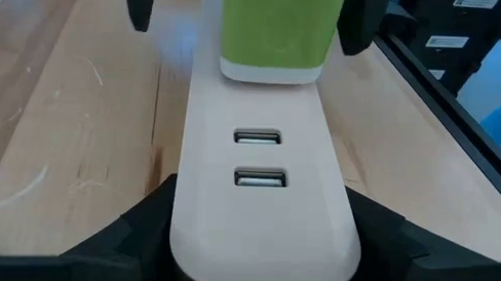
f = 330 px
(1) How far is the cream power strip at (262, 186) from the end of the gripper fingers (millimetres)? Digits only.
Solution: 28
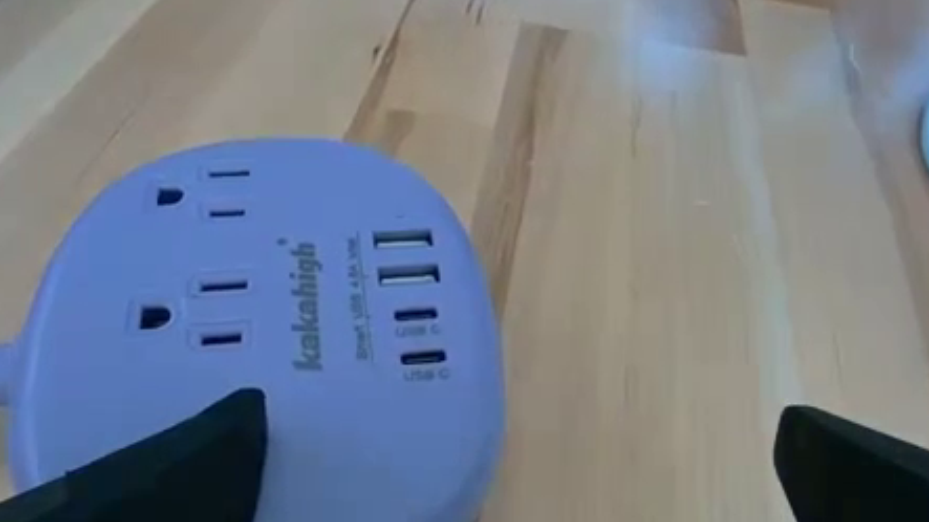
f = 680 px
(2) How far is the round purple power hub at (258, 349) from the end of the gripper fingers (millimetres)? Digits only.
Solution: 49
